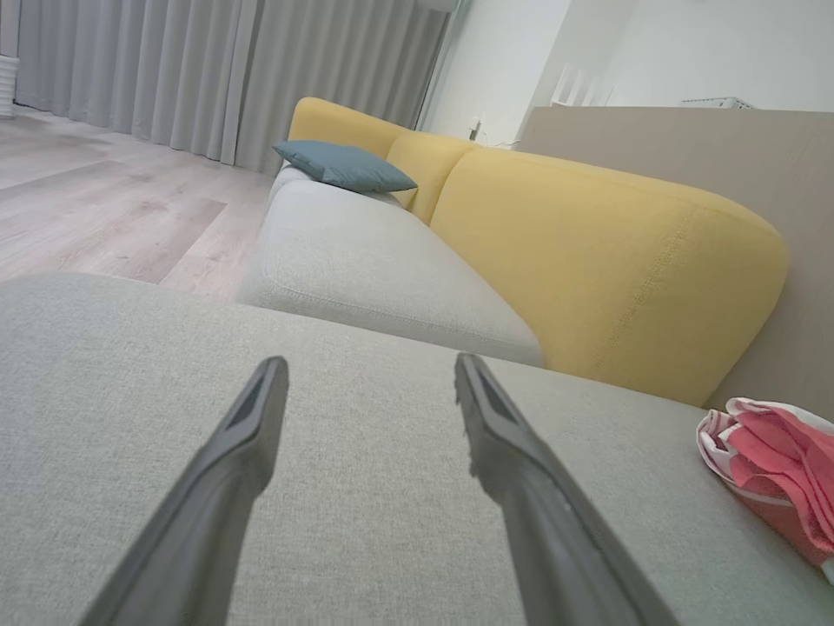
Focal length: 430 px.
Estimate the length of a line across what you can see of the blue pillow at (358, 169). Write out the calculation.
Actual span ≈ 64.7 cm
Endpoints: (274, 146), (415, 186)
Span in the image = sqrt((415 - 274)^2 + (186 - 146)^2) = 147 px
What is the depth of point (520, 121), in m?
1.844
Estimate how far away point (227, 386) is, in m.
0.330
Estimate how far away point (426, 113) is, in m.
3.350
